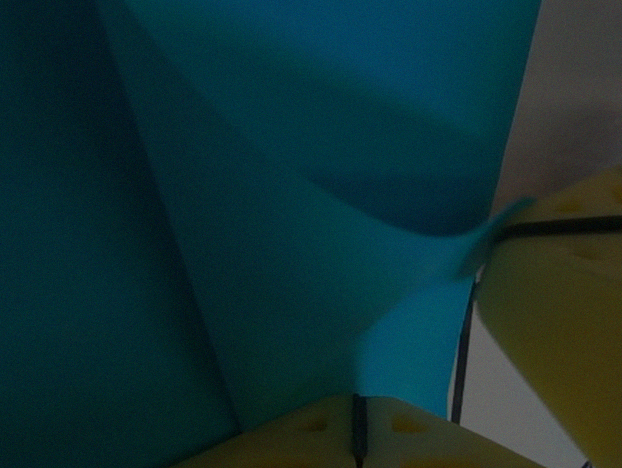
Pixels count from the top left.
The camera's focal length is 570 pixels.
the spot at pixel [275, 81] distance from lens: 68 mm.
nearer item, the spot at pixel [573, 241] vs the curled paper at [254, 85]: The curled paper at [254, 85].
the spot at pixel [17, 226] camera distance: 53 mm.
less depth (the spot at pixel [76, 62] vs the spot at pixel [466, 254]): The spot at pixel [76, 62].
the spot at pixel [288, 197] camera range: 71 mm.
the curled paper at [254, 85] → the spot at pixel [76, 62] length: 20 mm.
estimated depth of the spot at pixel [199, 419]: 73 mm.
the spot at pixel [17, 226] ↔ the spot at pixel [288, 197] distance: 30 mm.
